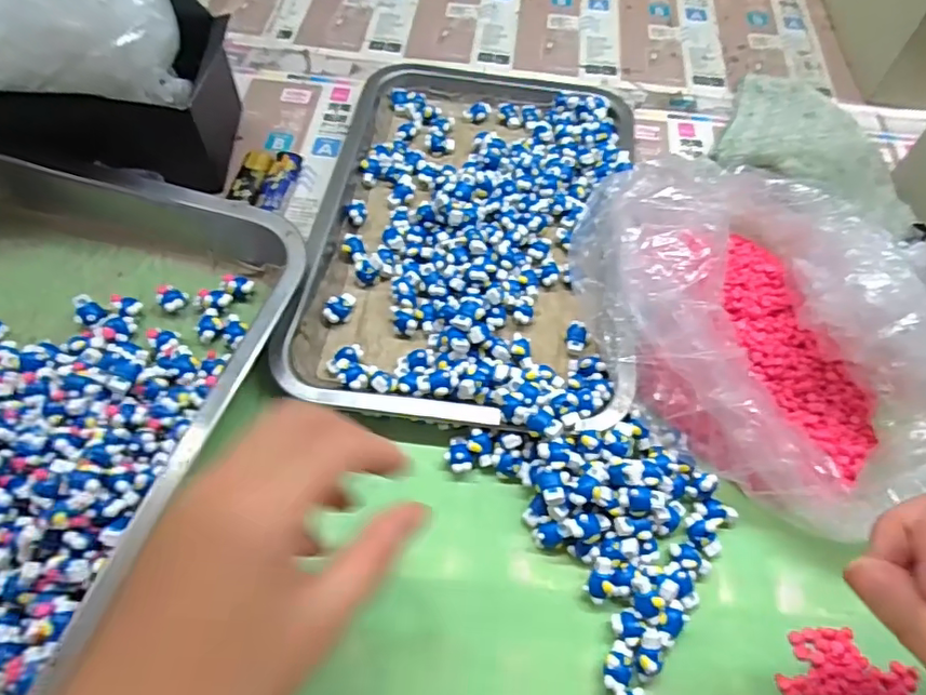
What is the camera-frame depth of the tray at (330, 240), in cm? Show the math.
Opposite edges: (271, 373), (631, 376)
Physical size parallel to the image plane ~ 24.8 cm
Apparent size = sqrt((631 - 271)**2 + (376 - 373)**2) = 360 px
Focal length ~ 600 px
Depth = focal length * physical size / apparent size = 600 * 24.8 / 360 = 41.3 cm
